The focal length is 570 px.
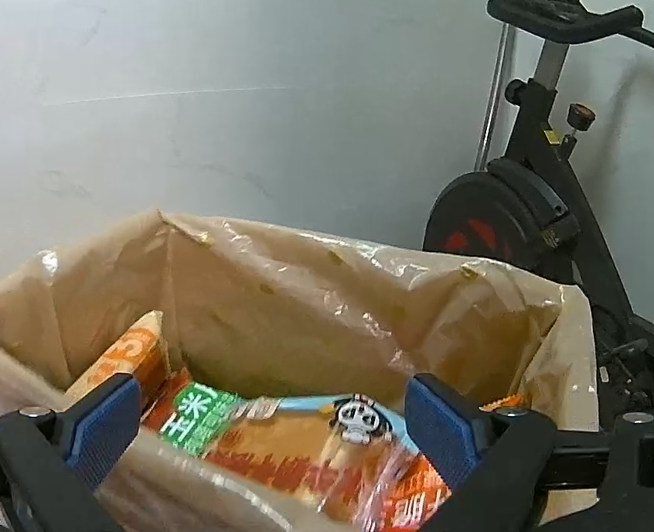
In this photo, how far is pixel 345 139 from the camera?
133.3 centimetres

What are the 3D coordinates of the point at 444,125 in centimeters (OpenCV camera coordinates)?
(30.5, -35.7, 143.6)

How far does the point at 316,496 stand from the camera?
0.224 meters

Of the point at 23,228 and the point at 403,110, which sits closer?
the point at 23,228

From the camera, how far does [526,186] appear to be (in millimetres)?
1109

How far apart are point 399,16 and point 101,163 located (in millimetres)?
761

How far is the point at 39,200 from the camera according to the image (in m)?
1.075

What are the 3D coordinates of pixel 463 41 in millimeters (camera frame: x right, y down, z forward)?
(359, -569, 1376)

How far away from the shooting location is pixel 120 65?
3.427 ft

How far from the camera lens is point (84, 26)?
0.981 meters

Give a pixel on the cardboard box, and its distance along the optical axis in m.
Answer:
(27, 348), 0.288 m

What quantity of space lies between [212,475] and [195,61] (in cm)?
107.8

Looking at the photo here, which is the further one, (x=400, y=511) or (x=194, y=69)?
(x=194, y=69)

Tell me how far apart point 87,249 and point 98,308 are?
39 millimetres

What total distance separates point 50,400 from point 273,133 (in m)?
1.103

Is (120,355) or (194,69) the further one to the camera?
(194,69)

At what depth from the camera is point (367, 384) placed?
1.217 feet

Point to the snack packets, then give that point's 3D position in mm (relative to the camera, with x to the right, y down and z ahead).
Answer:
(274, 448), at (-23, 83, 253)

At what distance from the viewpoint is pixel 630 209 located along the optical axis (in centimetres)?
119.4
